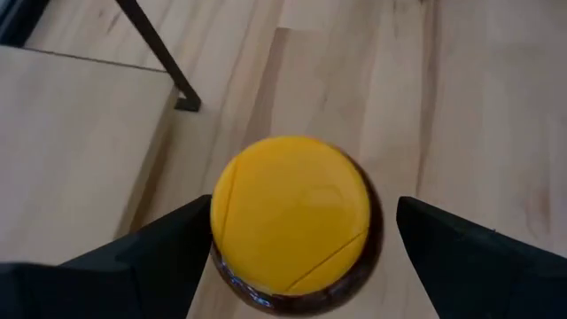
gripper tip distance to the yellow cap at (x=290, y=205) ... 0.03 m
